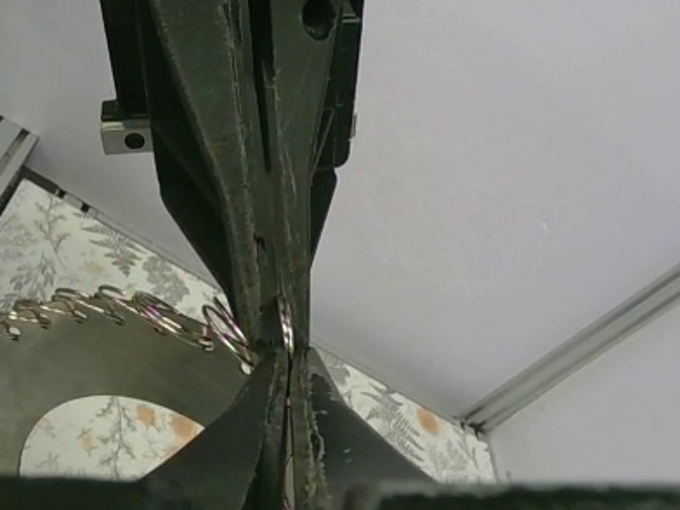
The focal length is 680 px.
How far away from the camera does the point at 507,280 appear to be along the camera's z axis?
34.56 inches

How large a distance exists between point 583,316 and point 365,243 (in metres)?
0.319

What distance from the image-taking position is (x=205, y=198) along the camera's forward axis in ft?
0.593

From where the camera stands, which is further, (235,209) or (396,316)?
(396,316)

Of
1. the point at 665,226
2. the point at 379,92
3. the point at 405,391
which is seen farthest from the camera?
the point at 405,391

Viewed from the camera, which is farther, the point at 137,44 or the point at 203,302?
the point at 203,302

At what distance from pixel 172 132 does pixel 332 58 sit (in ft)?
0.158

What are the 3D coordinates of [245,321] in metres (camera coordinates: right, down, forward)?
(-0.022, 0.015, 0.153)

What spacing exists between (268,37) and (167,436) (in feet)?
1.651

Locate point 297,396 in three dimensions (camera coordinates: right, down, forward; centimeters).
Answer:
(-0.7, 2.4, 11.4)

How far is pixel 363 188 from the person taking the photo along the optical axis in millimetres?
789

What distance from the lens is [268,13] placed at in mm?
154

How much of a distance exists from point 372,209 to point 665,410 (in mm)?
420

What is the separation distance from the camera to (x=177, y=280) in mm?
742

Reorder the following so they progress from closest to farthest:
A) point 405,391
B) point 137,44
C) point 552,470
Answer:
point 137,44 → point 552,470 → point 405,391

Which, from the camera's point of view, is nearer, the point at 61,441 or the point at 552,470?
the point at 61,441

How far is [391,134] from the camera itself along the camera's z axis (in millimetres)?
749

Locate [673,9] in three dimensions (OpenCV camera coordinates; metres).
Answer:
(0.322, -0.237, 0.681)

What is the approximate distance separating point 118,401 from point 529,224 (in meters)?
0.515

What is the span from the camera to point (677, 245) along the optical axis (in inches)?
33.62

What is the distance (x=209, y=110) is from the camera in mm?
153

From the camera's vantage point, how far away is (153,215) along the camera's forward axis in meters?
0.800

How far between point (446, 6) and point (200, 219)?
21.88 inches
